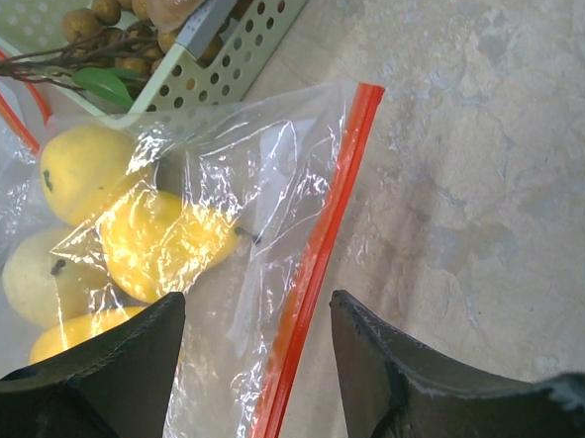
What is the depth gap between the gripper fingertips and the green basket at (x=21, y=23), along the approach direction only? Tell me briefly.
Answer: It's 34.4 cm.
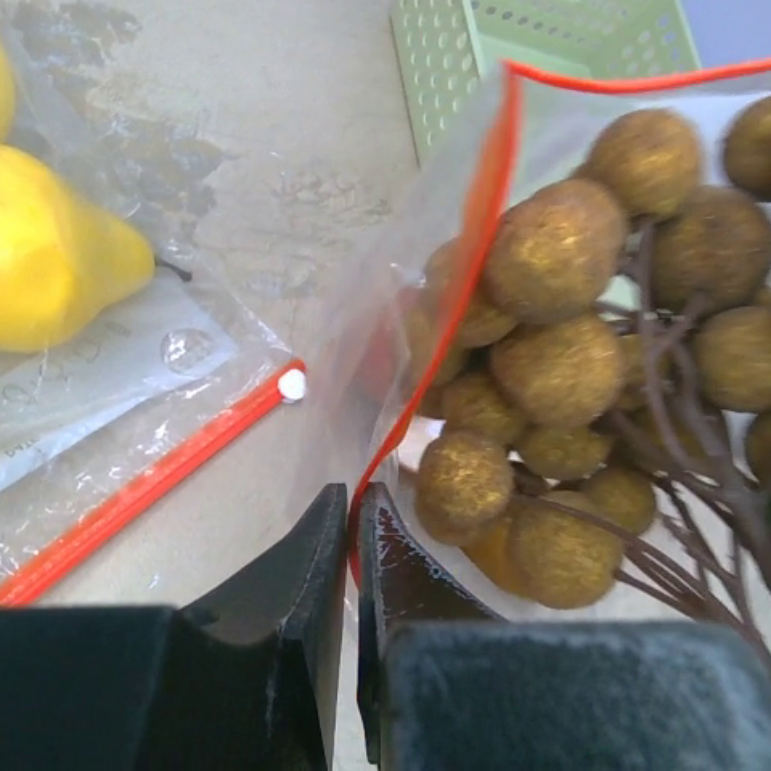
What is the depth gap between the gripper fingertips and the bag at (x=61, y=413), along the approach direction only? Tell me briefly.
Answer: It's 9.0 cm.
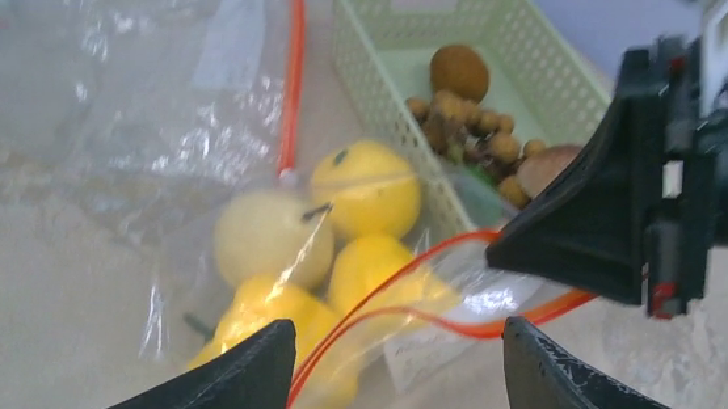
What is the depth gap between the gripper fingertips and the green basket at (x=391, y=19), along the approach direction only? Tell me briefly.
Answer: It's 42.2 cm.
